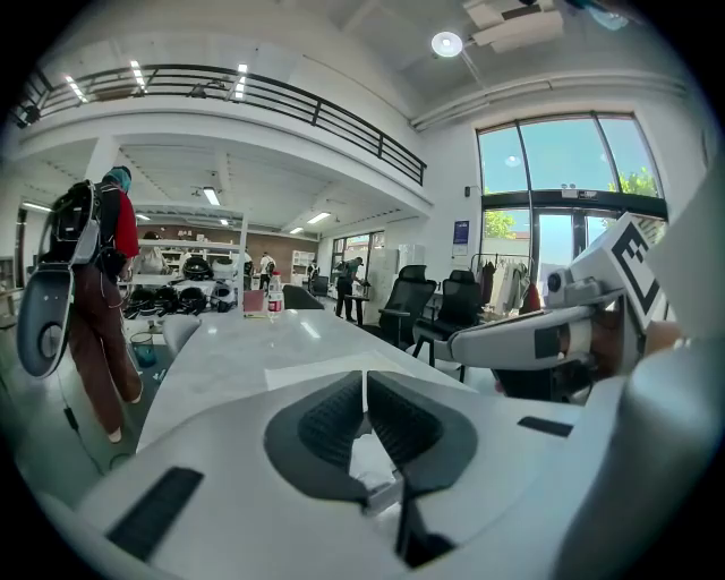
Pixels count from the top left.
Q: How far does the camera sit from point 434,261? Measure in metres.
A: about 3.34 m
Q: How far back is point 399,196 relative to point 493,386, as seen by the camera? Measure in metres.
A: about 1.36 m
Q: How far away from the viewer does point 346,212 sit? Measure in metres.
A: about 4.41 m
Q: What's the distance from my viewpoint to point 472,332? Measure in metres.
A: about 0.11 m
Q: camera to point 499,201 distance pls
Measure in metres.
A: about 2.47 m
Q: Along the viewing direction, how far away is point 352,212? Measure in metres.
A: about 4.38 m
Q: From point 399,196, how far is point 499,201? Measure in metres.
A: about 1.91 m
